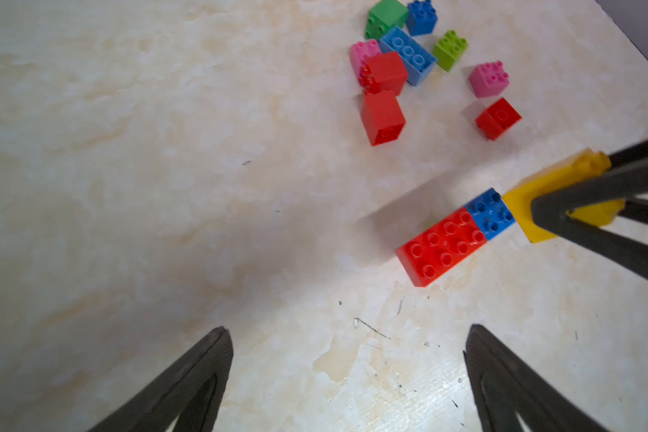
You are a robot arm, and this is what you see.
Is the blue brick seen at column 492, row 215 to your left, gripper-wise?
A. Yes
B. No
B
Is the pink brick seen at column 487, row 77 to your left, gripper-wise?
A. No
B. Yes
A
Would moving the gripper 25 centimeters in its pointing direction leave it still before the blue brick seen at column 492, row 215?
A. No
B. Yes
A
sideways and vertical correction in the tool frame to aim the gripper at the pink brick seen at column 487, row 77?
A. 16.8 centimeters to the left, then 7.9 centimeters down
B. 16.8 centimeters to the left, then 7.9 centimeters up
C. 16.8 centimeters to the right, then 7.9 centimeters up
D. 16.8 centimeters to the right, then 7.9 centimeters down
C
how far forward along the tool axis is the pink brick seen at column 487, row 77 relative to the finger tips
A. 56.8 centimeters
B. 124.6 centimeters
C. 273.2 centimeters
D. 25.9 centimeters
D
